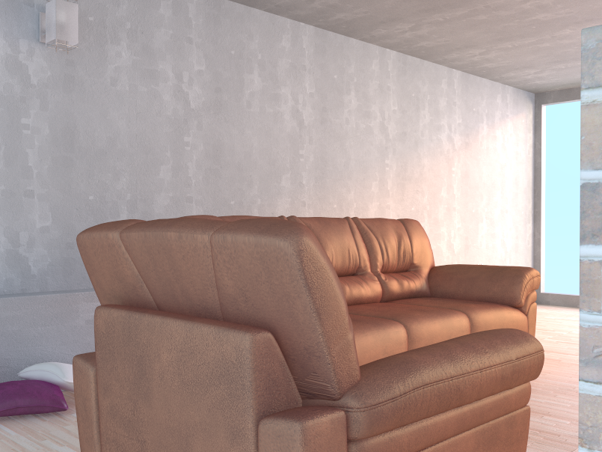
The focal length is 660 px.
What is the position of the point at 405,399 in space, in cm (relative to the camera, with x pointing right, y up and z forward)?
(21, -35, 133)

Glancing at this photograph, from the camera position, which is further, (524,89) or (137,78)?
(524,89)

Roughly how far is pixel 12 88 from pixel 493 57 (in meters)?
4.28

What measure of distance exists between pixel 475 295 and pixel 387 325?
1.24 meters

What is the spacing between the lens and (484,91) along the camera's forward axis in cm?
699

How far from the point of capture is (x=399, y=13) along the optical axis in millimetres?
4890

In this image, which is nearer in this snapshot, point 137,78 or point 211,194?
point 137,78

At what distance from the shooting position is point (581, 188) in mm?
513

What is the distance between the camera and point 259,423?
1250 millimetres

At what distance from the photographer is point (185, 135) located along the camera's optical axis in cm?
438

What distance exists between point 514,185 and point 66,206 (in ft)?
17.1

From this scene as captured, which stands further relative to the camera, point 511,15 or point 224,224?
point 511,15

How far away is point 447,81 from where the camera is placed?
6.50 meters

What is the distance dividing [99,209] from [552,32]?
3794mm

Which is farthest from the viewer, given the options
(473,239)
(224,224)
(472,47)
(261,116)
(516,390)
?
(473,239)

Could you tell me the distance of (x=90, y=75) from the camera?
154 inches

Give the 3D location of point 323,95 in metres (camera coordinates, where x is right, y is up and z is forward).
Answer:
(0.18, 1.04, 5.28)

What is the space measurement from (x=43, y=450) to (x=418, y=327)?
1760 mm

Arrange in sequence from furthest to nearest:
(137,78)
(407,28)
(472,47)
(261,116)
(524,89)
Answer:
1. (524,89)
2. (472,47)
3. (407,28)
4. (261,116)
5. (137,78)

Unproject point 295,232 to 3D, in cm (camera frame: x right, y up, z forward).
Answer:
(-1, -1, 121)

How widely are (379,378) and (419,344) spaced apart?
1.96 metres

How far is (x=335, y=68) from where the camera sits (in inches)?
212

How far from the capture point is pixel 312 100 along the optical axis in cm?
520
